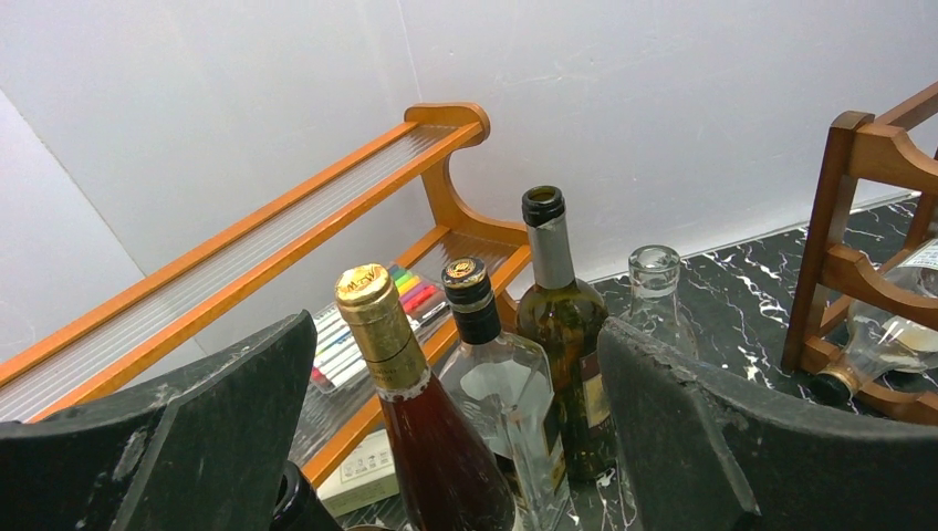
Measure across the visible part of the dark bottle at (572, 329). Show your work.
True span: about 5.5 cm
Edges: (538, 342), (605, 318)
Span in pixels = sqrt((605 - 538)^2 + (342 - 318)^2) = 71 px
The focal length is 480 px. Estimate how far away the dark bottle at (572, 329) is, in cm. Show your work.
Distance from the camera = focal length * true span / span in pixels = 480 * 5.5 / 71 = 37.2 cm
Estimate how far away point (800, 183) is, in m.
0.667
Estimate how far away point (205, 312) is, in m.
0.296
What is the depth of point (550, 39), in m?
0.539
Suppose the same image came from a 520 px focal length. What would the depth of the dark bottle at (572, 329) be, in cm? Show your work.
Distance from the camera = focal length * true span / span in pixels = 520 * 5.5 / 71 = 40.3 cm
